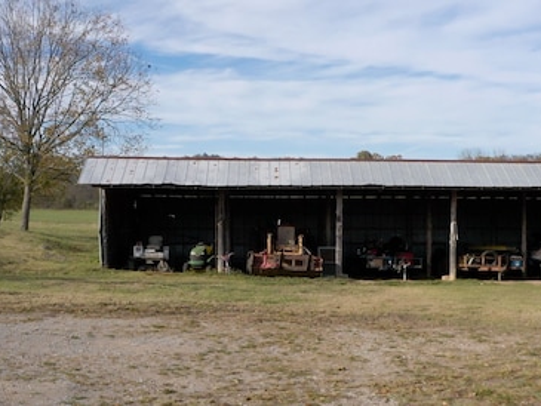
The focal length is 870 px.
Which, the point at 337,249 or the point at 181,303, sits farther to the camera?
the point at 337,249

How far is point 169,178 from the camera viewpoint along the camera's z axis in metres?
23.7

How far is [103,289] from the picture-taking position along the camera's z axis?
18.7 m

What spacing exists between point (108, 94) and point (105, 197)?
14504mm

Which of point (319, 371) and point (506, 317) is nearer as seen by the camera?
point (319, 371)

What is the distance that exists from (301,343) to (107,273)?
1268 cm

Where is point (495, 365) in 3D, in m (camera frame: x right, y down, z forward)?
(2.62, 1.89, 9.97)

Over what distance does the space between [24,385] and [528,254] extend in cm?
2050

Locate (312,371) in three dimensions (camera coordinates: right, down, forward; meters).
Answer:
(0.46, 1.86, 9.63)

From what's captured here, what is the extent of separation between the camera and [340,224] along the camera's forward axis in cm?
2360

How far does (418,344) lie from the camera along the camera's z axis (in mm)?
11578

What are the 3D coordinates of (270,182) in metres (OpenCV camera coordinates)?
(0.01, -0.53, 23.39)

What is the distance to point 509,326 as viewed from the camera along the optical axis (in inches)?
531

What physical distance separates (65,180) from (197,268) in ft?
49.5

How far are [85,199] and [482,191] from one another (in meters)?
60.8

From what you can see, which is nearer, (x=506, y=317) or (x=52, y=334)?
(x=52, y=334)

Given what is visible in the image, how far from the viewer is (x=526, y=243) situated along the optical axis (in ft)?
88.1

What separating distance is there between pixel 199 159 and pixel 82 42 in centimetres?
1522

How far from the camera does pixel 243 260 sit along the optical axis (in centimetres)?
2791

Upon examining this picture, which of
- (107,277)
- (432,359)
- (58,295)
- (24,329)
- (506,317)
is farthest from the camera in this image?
(107,277)

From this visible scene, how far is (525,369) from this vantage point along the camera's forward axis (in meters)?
9.66

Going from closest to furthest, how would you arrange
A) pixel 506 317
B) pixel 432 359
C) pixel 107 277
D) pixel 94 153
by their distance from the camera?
pixel 432 359
pixel 506 317
pixel 107 277
pixel 94 153

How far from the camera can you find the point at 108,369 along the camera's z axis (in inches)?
377
